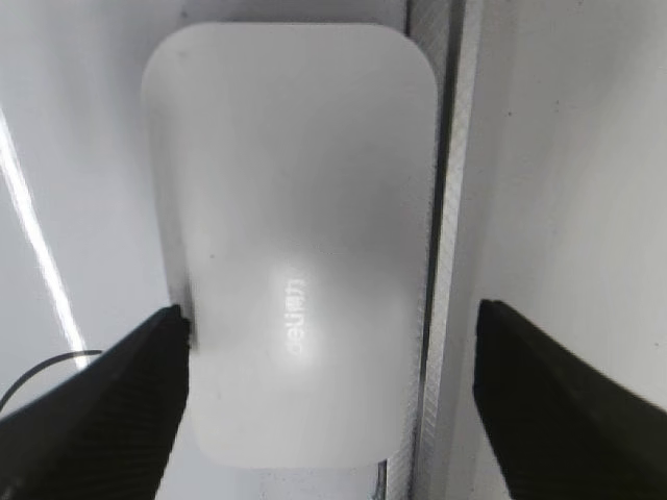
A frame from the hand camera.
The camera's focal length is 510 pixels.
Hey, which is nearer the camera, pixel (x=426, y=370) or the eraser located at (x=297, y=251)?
The eraser located at (x=297, y=251).
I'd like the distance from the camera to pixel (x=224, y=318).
128 millimeters.
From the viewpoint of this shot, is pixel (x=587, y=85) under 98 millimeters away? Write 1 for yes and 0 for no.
0
